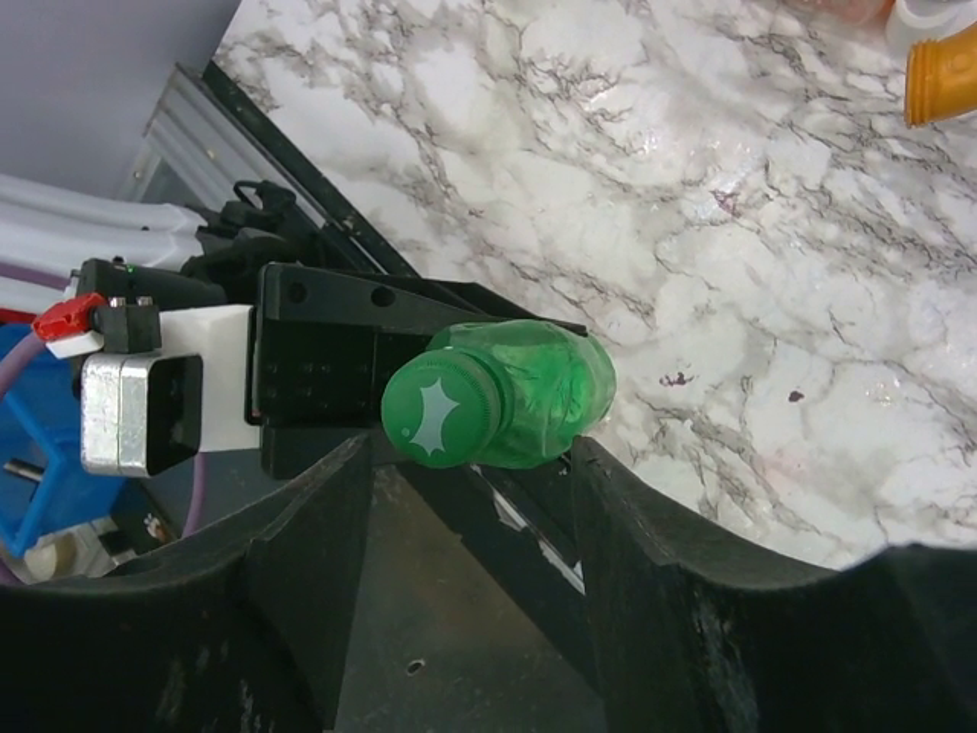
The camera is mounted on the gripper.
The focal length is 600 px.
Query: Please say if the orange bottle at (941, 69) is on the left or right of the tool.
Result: Right.
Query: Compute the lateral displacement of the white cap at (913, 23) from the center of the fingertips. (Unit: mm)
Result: 248 mm to the right.
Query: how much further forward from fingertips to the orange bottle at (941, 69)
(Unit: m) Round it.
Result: About 0.06 m.
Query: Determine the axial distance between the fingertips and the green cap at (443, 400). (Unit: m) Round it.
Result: About 0.01 m.
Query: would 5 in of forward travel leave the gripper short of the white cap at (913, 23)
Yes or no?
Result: Yes.
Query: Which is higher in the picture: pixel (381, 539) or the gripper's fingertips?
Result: The gripper's fingertips.
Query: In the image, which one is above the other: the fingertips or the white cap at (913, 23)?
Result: The white cap at (913, 23).
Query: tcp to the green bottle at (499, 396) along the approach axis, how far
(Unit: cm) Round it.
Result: About 2 cm.
